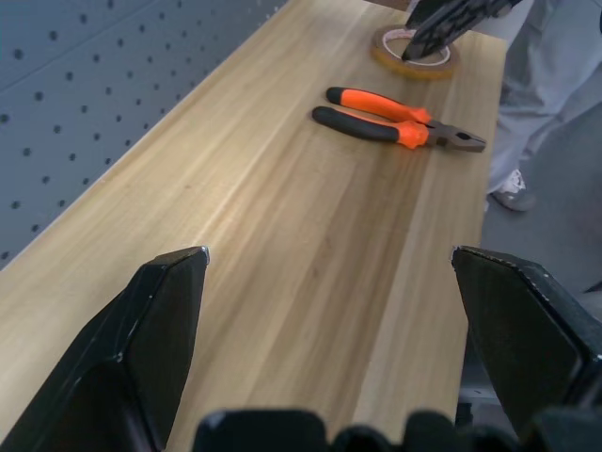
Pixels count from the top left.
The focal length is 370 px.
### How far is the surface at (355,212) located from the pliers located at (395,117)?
122 mm

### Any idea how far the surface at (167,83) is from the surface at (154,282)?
300 mm

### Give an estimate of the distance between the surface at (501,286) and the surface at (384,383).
157 mm

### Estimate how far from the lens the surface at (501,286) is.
81 mm

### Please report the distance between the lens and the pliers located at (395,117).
353 mm

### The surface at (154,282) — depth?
74 mm

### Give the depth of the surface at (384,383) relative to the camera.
217 mm

